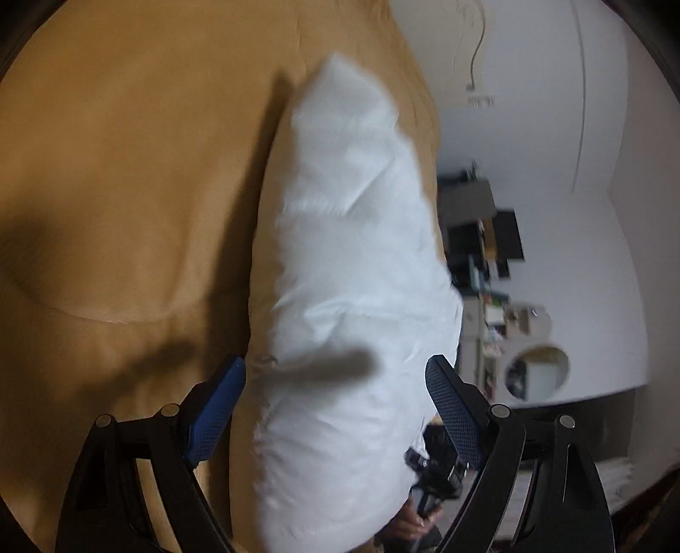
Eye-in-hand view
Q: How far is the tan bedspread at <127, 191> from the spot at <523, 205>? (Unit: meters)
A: 2.7
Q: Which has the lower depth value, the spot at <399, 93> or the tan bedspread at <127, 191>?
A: tan bedspread at <127, 191>
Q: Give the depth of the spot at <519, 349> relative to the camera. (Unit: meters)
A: 1.5
